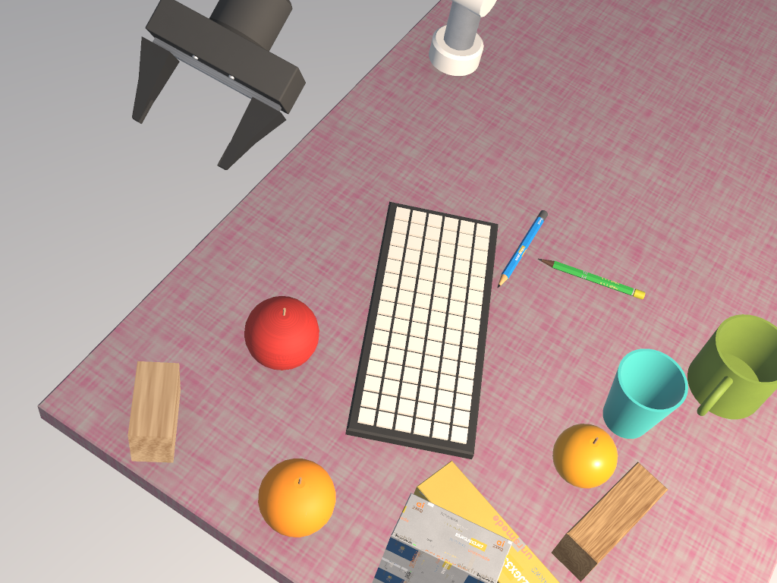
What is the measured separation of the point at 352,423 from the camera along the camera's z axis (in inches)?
40.24

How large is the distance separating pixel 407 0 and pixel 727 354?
147.4cm

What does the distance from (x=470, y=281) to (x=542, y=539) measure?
296 millimetres

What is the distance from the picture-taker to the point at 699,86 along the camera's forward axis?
1.40 m

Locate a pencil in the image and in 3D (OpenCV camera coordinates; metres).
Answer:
(523, 247), at (0.156, -0.051, 1.187)

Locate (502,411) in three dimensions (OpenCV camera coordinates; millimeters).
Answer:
(119, 126, 1071)

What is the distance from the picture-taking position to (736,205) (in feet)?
4.22

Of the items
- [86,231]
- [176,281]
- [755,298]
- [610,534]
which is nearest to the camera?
[610,534]

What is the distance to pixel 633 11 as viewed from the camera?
1.47m

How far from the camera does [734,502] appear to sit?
1.05m

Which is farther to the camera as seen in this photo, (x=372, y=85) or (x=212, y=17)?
(x=372, y=85)

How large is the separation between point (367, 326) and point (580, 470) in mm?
266

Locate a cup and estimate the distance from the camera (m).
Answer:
(647, 388), 1.077 m

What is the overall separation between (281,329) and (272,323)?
1.1 cm

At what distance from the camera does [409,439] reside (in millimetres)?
1021

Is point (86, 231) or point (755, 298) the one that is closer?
point (755, 298)

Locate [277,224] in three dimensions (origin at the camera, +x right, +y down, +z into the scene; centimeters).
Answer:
(-12.7, -7.6, 116.6)

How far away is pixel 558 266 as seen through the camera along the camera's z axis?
1.18 metres

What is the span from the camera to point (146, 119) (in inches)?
81.02
